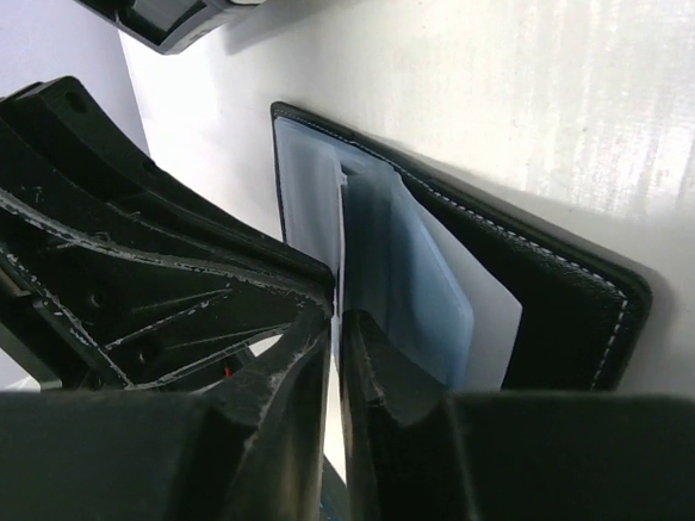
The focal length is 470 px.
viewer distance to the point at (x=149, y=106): 502 millimeters.
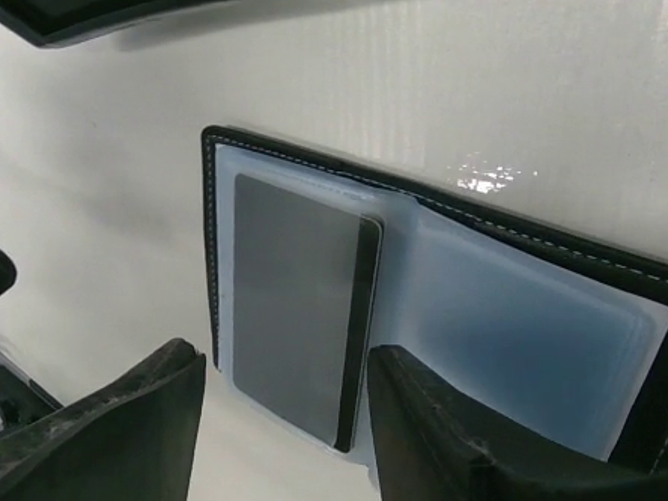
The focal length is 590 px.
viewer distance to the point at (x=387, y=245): 160 millimeters.
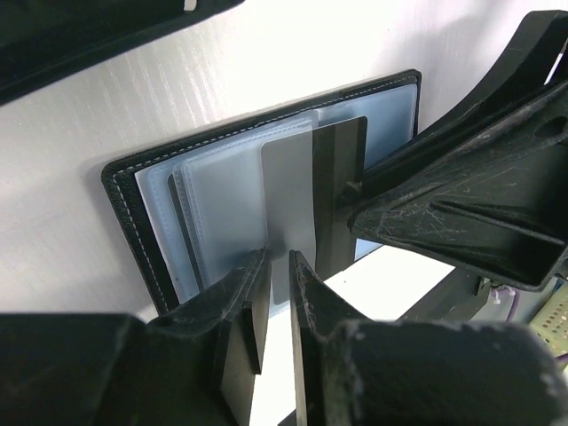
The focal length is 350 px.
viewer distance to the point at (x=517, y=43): 157 millimeters.
